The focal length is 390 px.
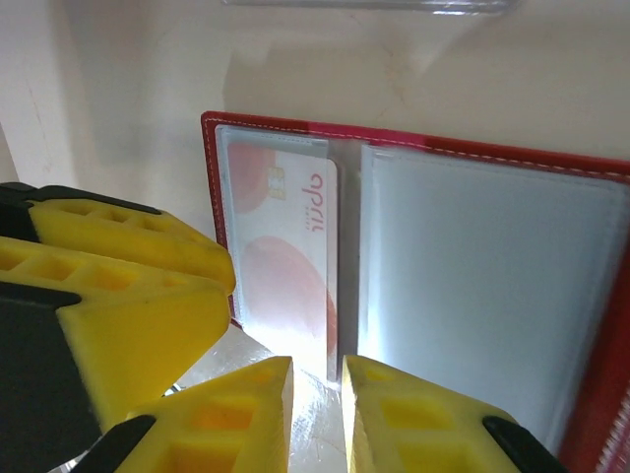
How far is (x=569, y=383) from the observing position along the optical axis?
86mm

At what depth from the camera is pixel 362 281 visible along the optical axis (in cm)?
12.1

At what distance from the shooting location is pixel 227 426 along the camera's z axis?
0.073 metres

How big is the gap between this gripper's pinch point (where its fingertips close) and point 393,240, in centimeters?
4.1

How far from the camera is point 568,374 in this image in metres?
0.085

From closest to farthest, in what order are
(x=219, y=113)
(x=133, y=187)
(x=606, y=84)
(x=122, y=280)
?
(x=606, y=84), (x=122, y=280), (x=219, y=113), (x=133, y=187)

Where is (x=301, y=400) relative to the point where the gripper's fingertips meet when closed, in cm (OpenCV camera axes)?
(-0.7, 4.5, 9.2)

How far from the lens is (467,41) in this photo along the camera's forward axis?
0.285 ft

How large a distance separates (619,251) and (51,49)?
14.12 inches

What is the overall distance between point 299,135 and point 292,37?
0.030 meters

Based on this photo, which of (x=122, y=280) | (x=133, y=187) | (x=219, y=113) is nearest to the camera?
(x=122, y=280)

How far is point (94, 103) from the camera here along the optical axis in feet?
0.840

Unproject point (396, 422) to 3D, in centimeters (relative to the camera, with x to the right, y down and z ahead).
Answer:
(1.5, 3.4, 7.1)

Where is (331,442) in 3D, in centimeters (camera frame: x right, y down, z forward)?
(0.8, 9.6, 17.9)

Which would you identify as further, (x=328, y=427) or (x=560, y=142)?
(x=328, y=427)

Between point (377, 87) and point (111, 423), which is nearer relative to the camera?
point (111, 423)

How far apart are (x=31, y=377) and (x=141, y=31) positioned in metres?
0.170

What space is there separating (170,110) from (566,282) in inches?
7.04

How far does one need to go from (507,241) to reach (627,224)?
22 mm

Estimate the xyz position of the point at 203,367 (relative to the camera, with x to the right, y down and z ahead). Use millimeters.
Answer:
(-74, 88, 261)

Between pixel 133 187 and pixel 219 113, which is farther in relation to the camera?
pixel 133 187

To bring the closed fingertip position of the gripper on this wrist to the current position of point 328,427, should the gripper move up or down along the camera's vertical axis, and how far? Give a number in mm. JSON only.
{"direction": "down", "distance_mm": 53}

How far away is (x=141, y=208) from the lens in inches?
5.37

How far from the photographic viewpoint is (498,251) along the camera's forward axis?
0.297 feet

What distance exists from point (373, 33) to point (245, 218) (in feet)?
0.275

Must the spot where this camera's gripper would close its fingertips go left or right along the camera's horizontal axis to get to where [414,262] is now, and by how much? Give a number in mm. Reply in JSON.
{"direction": "right", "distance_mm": 26}

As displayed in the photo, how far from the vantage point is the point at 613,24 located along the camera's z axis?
0.227 ft
